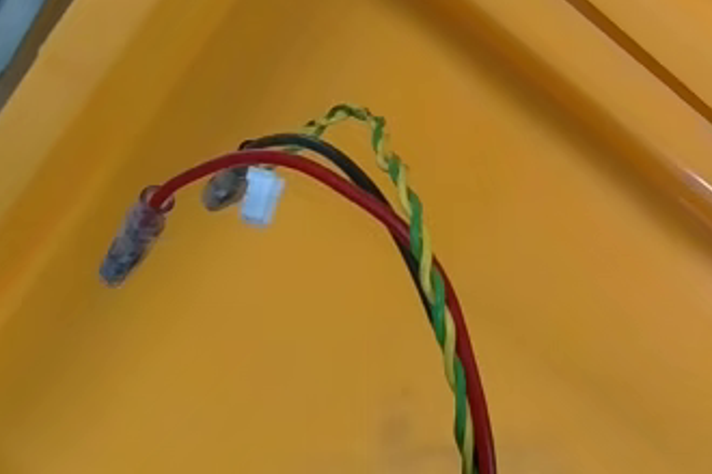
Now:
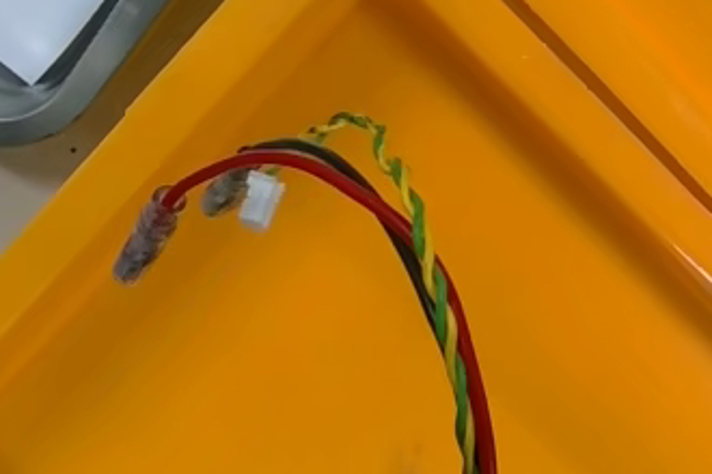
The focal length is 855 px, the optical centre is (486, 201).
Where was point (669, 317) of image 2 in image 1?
[659, 231]
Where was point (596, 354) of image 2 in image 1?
[585, 277]
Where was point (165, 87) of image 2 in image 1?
[76, 21]
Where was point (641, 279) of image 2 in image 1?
[625, 192]
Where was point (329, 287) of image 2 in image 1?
[294, 234]
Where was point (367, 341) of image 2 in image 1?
[342, 288]
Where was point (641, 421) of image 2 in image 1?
[641, 343]
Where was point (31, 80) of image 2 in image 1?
out of view
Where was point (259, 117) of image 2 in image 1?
[199, 60]
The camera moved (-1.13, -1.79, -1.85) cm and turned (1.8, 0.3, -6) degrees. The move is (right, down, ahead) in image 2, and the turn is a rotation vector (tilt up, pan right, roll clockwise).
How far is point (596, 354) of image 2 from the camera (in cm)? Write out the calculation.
In image 1: (585, 277)
Lens distortion: small
With the camera's turn undone = (585, 277) rotated by (-1.8, -0.3, 6) degrees = (571, 314)
Parallax in y = 314 - 354 = -40 px
Pixels from centre = 314 - 201 = 113 px
Depth = (focal length * move down - pixels from centre * move ahead) / parallax = (855 * (-1.79) - 113 * (-1.85)) / (-40) = (-1530.45 - (-209.05)) / (-40) = -1321.4 / (-40) = 33.0 cm
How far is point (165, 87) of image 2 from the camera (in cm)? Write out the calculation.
In image 1: (76, 21)
Lens distortion: small
With the camera's turn undone = (76, 21) rotated by (-1.8, -0.3, 6) degrees = (93, 7)
Parallax in y = 7 - 87 = -80 px
Pixels from centre = 7 - 201 = -194 px
Depth = (focal length * move down - pixels from centre * move ahead) / parallax = (855 * (-1.79) - (-194) * (-1.85)) / (-80) = (-1530.45 - 358.9) / (-80) = -1889.35 / (-80) = 23.6 cm
